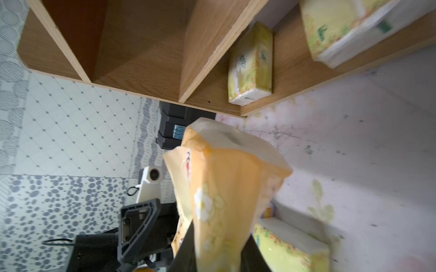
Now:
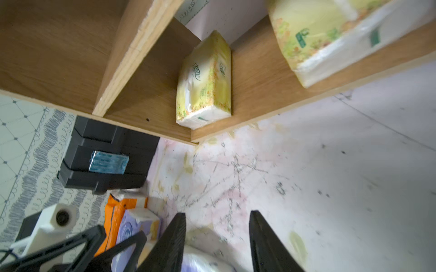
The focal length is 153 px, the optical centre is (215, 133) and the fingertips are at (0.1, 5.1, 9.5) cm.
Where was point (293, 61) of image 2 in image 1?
[314, 52]
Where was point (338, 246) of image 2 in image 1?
[346, 188]
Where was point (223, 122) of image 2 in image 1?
[265, 99]
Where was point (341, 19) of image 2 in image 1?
[351, 17]
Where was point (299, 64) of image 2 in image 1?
[318, 55]
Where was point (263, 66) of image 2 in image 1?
[300, 49]
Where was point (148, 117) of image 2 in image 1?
[209, 100]
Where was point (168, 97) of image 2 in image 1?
[221, 82]
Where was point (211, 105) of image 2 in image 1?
[254, 88]
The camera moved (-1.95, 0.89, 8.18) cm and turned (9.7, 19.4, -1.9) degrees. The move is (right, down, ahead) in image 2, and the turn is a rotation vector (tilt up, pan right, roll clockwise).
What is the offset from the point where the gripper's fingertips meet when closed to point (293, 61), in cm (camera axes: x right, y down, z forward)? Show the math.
Same point in image 1: (314, 52)
Lens distortion: small
Corrected for the turn = (314, 52) rotated by (-9.7, -19.4, 1.9) degrees = (250, 93)
Disparity in x = 250 − 293 = -43 px
Pixels from centre = 250 − 215 = 35 px
Depth = (focal length × move right − pixels from centre × move ahead) / disparity = (153 × (-1.95) − 35 × 8.18) / (-43) = (-298.35 − 286.3) / (-43) = -584.65 / (-43) = 13.6 cm
Right of the camera ≈ 6.9 cm
Down from the camera ≈ -6.0 cm
From the fingertips = (right, down, depth) − fingertips = (6.9, -6.0, 13.6) − (0.1, 5.1, 9.5) = (6.8, -11.1, 4.1) cm
Is that point where the fingertips would close? no
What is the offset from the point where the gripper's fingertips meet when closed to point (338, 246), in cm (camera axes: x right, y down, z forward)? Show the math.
Same point in image 1: (346, 188)
Lens distortion: small
Corrected for the turn = (346, 188) rotated by (-9.7, -19.4, 1.9) degrees = (278, 208)
Disparity in x = 278 − 338 = -60 px
Pixels from centre = 278 − 215 = 63 px
Depth = (focal length × move right − pixels from centre × move ahead) / disparity = (153 × (-1.95) − 63 × 8.18) / (-60) = (-298.35 − 515.34) / (-60) = -813.69 / (-60) = 13.6 cm
Right of the camera ≈ 10.9 cm
Down from the camera ≈ 9.5 cm
From the fingertips = (right, down, depth) − fingertips = (10.9, 9.5, 13.6) − (0.1, 5.1, 9.5) = (10.8, 4.4, 4.1) cm
Is that point where the fingertips would close? no
